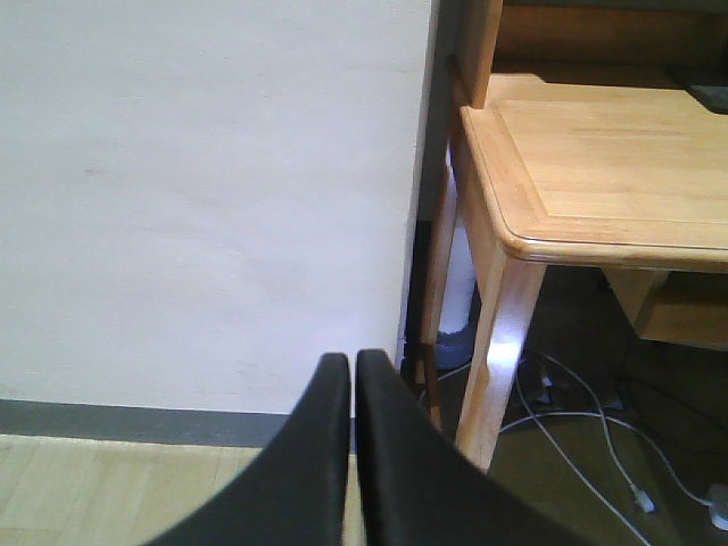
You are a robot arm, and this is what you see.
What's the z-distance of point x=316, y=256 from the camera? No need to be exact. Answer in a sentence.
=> The estimated depth of point x=316, y=256 from the camera is 87 cm.
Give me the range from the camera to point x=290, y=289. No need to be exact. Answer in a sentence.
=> The z-distance from the camera to point x=290, y=289 is 91 cm.
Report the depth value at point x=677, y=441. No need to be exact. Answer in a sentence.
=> In camera coordinates, point x=677, y=441 has a depth of 122 cm.
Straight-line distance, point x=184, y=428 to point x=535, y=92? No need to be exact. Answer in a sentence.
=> Point x=184, y=428 and point x=535, y=92 are 88 cm apart.
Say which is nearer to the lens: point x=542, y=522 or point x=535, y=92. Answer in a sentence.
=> When point x=542, y=522 and point x=535, y=92 are compared by distance to the camera, the closer is point x=542, y=522.
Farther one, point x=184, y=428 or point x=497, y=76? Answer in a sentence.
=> Between point x=184, y=428 and point x=497, y=76, the object deeper in the scene is point x=184, y=428.
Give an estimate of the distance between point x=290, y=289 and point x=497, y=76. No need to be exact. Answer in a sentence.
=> Measured point to point, point x=290, y=289 and point x=497, y=76 are 45 cm apart.
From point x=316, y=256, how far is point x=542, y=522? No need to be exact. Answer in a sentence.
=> As the crow flies, point x=316, y=256 to point x=542, y=522 is 81 cm.
